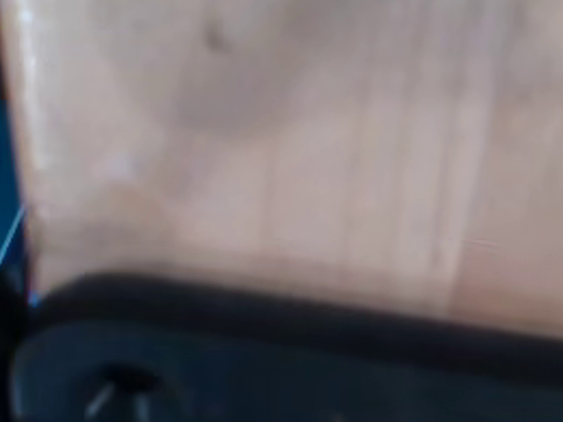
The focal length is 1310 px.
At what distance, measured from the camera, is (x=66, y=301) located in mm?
136

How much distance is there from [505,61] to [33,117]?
43 millimetres

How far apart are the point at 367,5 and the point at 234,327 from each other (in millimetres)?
40

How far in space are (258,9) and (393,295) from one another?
0.035 metres

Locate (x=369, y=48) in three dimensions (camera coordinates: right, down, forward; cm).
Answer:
(0.7, -1.3, 10.9)

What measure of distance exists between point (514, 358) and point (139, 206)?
0.132 ft

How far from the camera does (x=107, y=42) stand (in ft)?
0.371

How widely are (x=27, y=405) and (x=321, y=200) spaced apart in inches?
1.72

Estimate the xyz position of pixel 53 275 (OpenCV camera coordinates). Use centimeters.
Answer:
(-2.3, 0.7, 13.5)

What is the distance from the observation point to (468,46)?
10.7 cm

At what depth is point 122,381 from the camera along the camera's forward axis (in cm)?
14.1

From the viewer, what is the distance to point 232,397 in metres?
0.137

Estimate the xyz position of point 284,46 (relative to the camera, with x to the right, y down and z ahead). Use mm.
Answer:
(0, -14, 110)

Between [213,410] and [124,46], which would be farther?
[213,410]

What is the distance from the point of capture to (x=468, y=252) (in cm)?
12.4

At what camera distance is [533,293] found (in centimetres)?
12.7

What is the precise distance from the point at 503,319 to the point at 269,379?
25mm

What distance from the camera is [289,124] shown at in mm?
116

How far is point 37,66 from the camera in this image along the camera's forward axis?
11.6 cm
